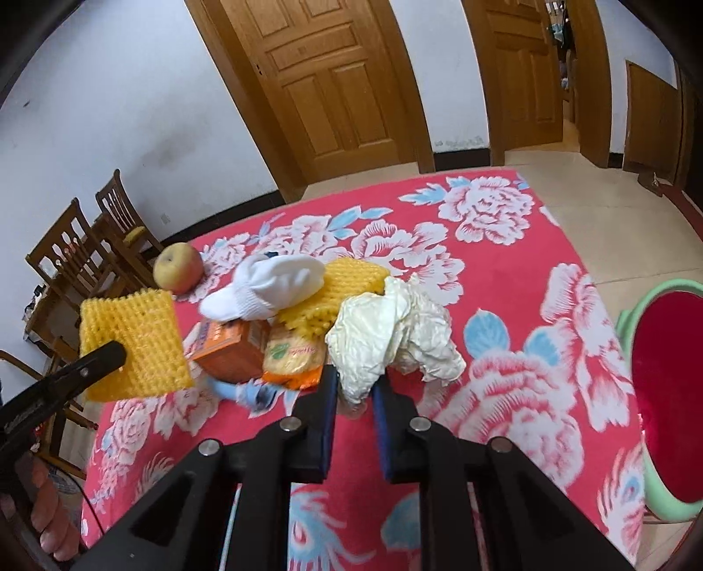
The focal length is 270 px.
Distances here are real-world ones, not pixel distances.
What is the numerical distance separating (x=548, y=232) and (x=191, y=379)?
0.326 metres

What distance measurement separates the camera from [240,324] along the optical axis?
0.567ft

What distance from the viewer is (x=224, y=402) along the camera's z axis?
192 millimetres

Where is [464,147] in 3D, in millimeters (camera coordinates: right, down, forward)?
(641, -906, 1260)

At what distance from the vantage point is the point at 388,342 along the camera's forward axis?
0.107m

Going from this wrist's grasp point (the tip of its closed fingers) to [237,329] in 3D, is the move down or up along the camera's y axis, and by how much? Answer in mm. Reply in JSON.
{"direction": "up", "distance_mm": 20}

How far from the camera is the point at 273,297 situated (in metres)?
0.150

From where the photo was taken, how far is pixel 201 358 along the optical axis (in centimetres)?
16.9

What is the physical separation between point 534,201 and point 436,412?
0.249 m

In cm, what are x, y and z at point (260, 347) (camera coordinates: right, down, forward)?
(-6.6, 3.0, 18.4)

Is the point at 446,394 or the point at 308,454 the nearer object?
the point at 308,454

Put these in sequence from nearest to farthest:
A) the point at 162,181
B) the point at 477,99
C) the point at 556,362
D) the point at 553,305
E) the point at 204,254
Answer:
the point at 556,362 → the point at 553,305 → the point at 204,254 → the point at 477,99 → the point at 162,181

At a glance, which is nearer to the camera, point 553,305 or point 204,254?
point 553,305

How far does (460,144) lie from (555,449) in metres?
1.598

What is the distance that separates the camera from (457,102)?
3.435ft

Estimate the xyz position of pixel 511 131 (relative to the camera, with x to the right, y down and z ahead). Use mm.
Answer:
(1068, -1169, 1300)

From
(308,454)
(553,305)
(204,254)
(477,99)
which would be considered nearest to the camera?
(308,454)

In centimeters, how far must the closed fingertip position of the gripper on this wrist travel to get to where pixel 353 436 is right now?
4.7

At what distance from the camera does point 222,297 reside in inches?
6.60

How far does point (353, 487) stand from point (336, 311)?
0.110 meters

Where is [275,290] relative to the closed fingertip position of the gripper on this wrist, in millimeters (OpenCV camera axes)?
(-44, -45, 16)

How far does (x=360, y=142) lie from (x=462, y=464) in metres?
1.797

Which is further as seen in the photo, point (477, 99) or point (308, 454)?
point (477, 99)

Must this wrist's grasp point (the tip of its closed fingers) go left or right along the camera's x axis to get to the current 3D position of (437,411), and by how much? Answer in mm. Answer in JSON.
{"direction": "right", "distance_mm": 49}

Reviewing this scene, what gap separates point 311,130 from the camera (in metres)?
1.445

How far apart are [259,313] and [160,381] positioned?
0.289 feet

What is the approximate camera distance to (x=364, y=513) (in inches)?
4.60
